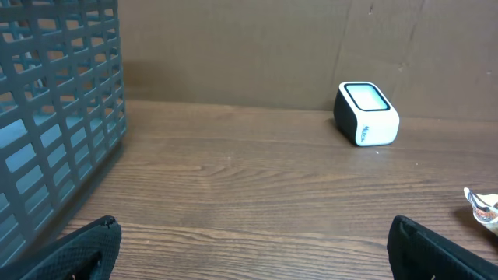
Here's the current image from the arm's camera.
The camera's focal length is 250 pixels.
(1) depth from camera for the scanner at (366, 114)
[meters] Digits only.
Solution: 0.461
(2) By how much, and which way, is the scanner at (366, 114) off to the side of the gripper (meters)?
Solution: 0.212 right
